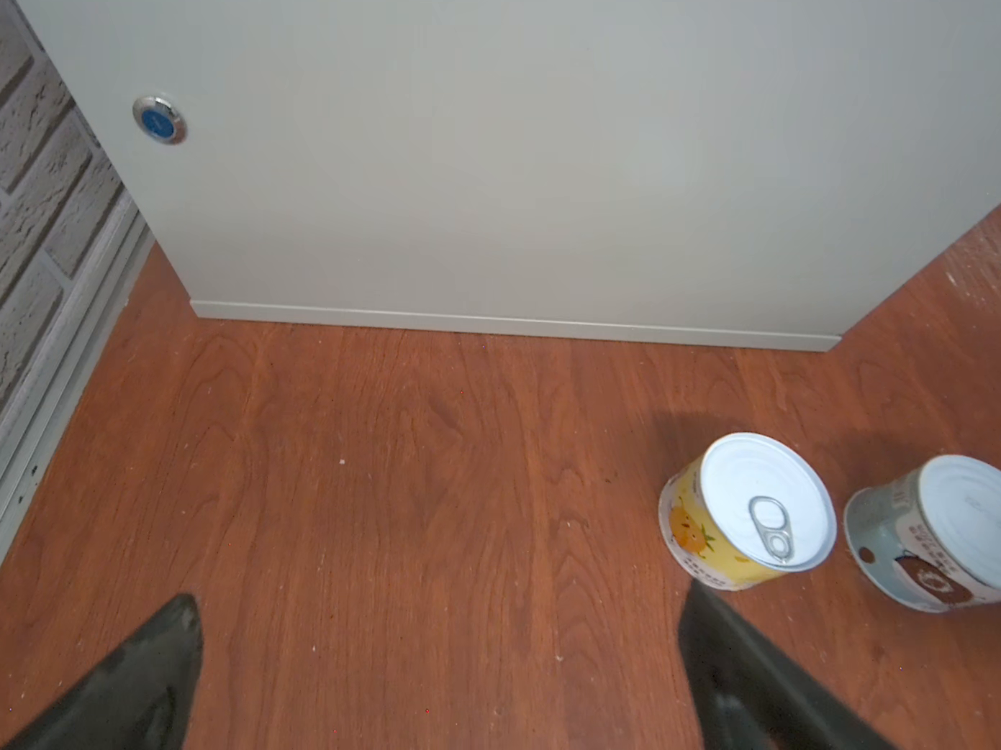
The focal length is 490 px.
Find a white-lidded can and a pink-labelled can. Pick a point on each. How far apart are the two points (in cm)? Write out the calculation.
White-lidded can: pixel (745, 511), depth ≈ 27.9 cm
Pink-labelled can: pixel (951, 536), depth ≈ 27.5 cm
Difference in the image plane ≈ 11.6 cm
Depth difference = 27.9 − 27.5 = 0.4 cm
Straight-line distance = √(difference in the image plane² + depth difference²) = √(11.6² + 0.4²) = 11.6 cm
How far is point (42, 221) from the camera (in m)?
0.42
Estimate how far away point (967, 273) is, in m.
0.47
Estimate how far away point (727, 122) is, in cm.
25.3
